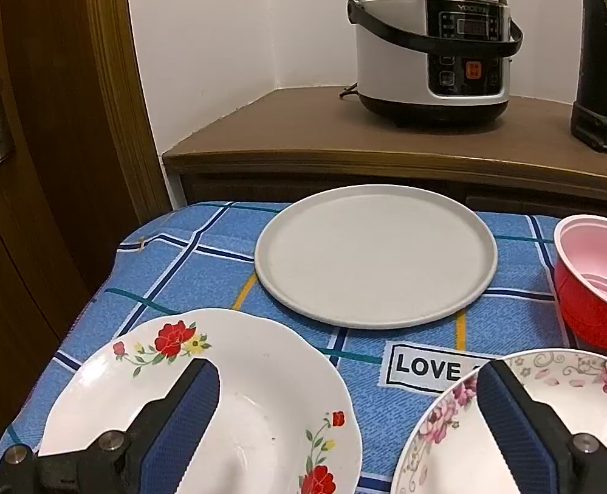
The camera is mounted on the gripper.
Quick one: depth of the wooden shelf at (x=463, y=146) in inches?
14.9
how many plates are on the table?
there are three plates.
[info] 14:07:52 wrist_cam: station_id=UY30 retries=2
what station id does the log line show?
UY30
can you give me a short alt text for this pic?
plates on a checked tablecloth
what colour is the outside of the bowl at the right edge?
the outside of the bowl is red.
If I drew a straight line from the flat grey plate at (x=376, y=253) to the rice cooker at (x=434, y=49), how long would it be in inches?
9.6
